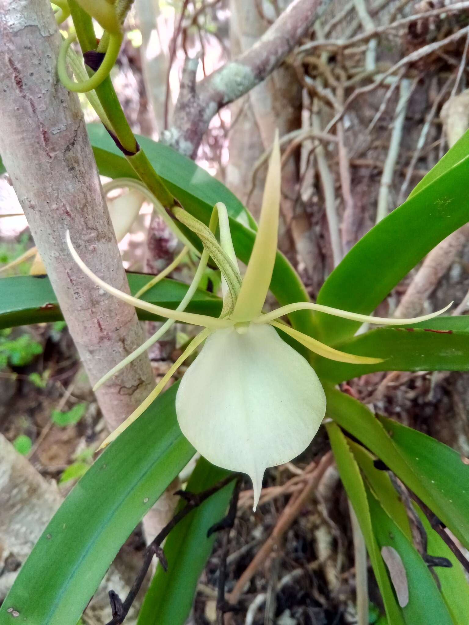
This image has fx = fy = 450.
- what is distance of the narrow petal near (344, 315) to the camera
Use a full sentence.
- The picture puts the narrow petal near (344, 315) at a depth of 135mm.
